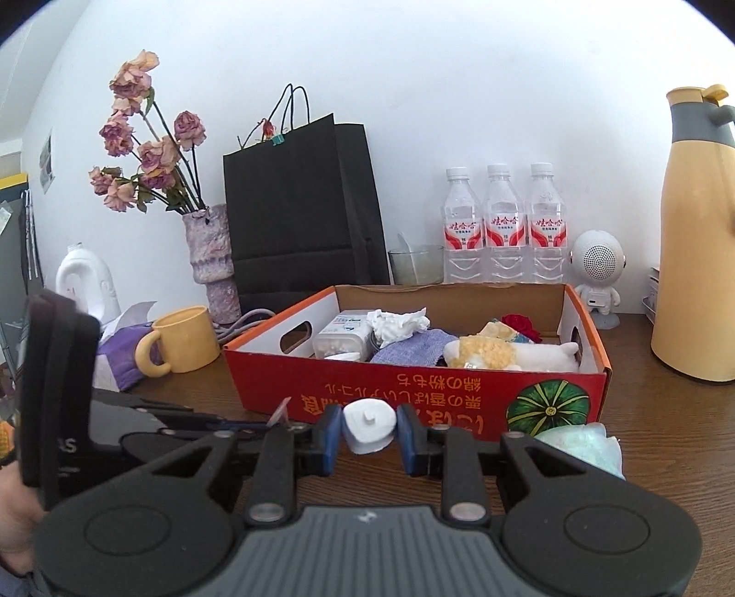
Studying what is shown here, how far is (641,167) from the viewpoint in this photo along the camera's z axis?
35.0 cm

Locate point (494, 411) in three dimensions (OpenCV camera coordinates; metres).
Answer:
(0.086, 0.055, 0.220)

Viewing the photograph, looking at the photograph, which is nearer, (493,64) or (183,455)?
(183,455)

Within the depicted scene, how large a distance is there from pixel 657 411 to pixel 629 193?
34.9 cm

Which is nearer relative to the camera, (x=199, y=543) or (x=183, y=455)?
(x=199, y=543)

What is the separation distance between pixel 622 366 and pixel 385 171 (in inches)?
18.05

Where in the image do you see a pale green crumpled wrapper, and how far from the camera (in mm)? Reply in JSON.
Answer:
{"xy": [584, 443], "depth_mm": 147}

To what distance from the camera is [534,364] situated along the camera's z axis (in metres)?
0.265

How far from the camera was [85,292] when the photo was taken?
0.460 metres

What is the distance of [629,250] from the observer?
1.335 ft

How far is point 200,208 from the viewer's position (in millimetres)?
580

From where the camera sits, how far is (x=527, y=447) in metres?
0.081

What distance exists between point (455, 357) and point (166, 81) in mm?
1023

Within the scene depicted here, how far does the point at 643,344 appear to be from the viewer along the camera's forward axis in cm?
33.4

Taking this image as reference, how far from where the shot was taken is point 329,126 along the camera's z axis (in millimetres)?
417

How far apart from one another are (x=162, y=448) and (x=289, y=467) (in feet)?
0.351

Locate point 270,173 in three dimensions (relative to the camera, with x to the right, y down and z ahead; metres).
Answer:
(-0.161, -0.257, 0.497)

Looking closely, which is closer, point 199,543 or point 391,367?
point 199,543
